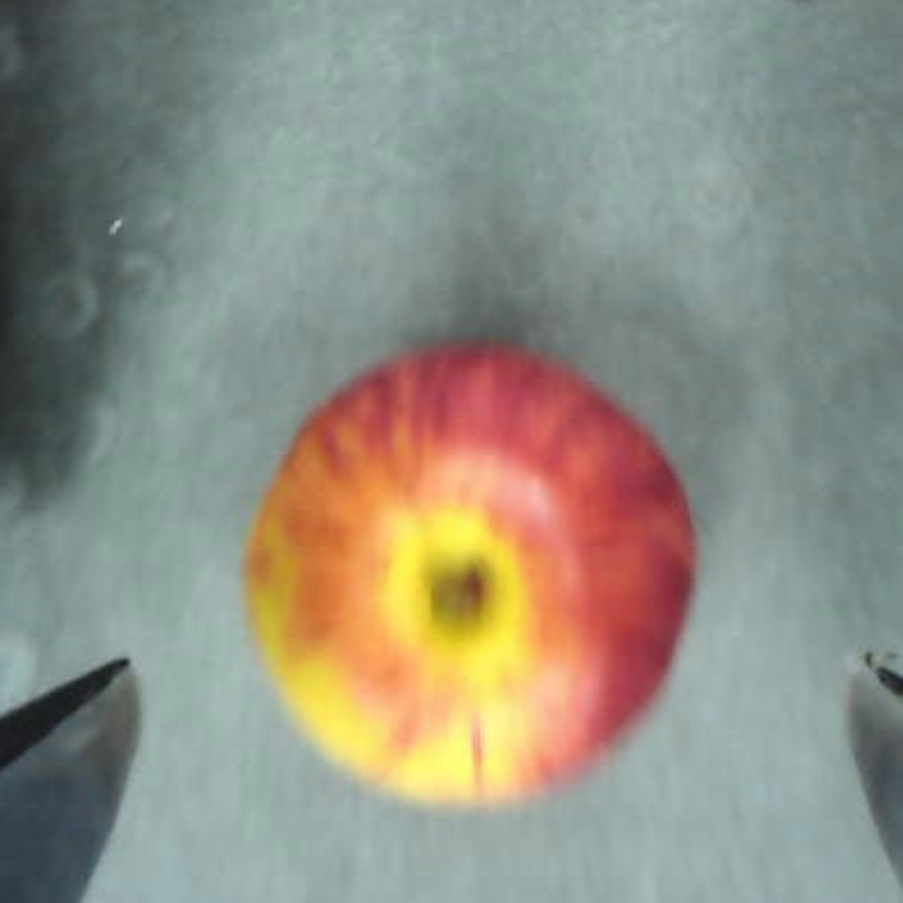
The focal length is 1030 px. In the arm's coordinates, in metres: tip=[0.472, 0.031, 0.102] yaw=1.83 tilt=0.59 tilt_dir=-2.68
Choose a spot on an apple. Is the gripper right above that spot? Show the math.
Apple: pixel (472, 572)
Spot straight below the gripper: (526, 689)
Offset right in the image ≈ -0.008 m
Offset up in the image ≈ 0.018 m
Image right, in the arm's axes = (cos(yaw), sin(yaw)) = (cos(1.83), sin(1.83)) = (-0.256, 0.967)
Image up, in the arm's axes = (-sin(yaw), cos(yaw)) = (-0.967, -0.256)
Move = offset right * image right + offset up * image up = -0.008 * (-0.256, 0.967) + 0.018 * (-0.967, -0.256) = (-0.015, -0.012) m
Goal = tip + move = (0.472, 0.031) + (-0.015, -0.012) = (0.457, 0.019) m
Distance to move = sqrt((-0.015)^2 + (-0.012)^2) = 0.019 m
Lined up (within 0.02 m)? 0.019 < 0.02, so yes
